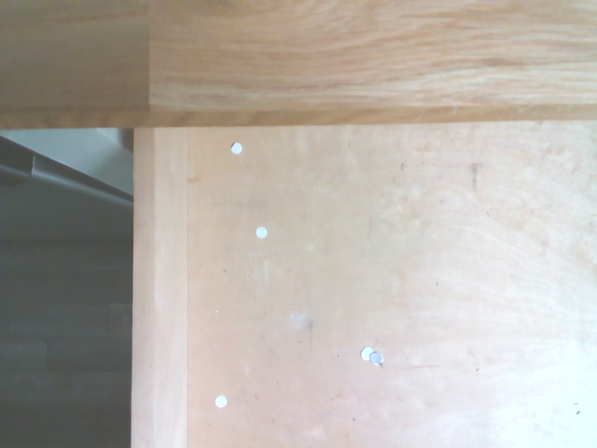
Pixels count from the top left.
<question>Less than 10 cm from the camera: is that where the spot at column 328, row 151 is?</question>
<answer>Nope.</answer>
